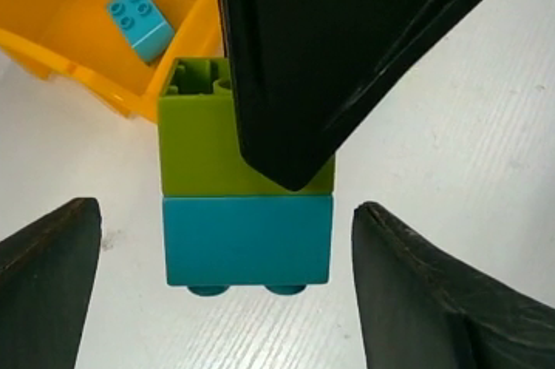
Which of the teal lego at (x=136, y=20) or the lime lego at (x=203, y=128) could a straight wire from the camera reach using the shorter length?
The lime lego.

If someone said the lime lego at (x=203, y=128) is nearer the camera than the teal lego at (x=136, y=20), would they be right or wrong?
Right.

